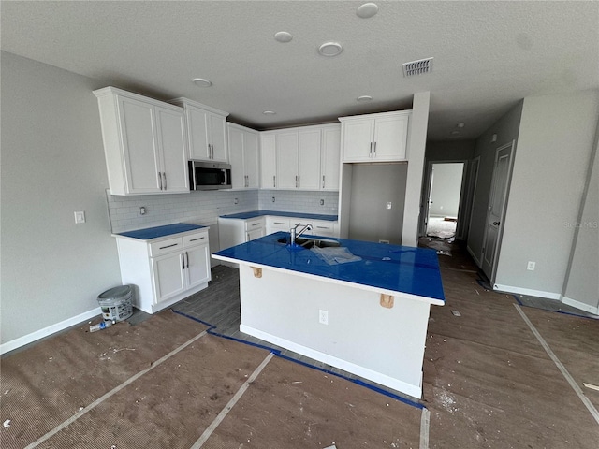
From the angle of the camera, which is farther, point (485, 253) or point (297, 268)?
point (485, 253)

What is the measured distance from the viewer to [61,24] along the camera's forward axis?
67.0 inches

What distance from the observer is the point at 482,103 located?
10.6 ft

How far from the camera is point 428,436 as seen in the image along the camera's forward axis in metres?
1.49

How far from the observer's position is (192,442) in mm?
1452

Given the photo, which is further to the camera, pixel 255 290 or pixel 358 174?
pixel 358 174

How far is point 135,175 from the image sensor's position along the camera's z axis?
2744 millimetres

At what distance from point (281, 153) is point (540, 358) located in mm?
4247

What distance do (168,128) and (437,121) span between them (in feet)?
13.9

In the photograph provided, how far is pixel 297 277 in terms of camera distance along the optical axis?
82.7 inches

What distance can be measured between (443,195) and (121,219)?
11.5 m

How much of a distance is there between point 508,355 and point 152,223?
4.21 meters

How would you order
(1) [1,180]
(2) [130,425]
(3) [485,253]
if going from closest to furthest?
(2) [130,425]
(1) [1,180]
(3) [485,253]

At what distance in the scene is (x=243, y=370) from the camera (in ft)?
6.54

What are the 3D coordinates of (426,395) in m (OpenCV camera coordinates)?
(0.94, 1.26, 1.78)

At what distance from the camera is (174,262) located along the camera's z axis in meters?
2.96

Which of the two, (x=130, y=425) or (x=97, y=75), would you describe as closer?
(x=130, y=425)

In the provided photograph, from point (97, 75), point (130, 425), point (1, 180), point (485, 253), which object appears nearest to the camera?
point (130, 425)

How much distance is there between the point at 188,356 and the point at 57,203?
2031 mm

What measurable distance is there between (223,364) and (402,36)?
2.99 m

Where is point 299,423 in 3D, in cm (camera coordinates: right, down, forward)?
(0, 131, 158)

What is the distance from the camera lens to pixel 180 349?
225 centimetres

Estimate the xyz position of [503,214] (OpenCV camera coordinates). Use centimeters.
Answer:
(292, -14, 345)
